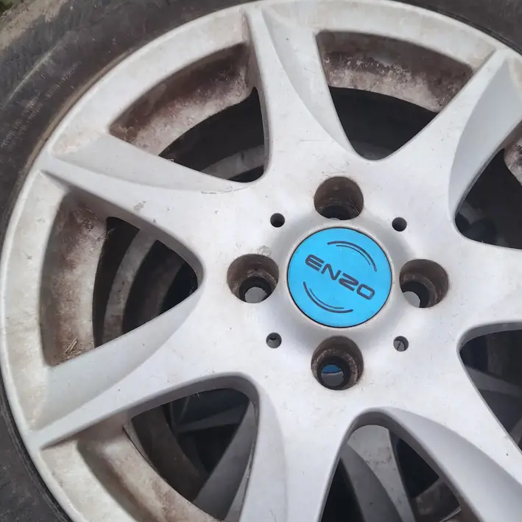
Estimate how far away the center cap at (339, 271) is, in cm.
39.7
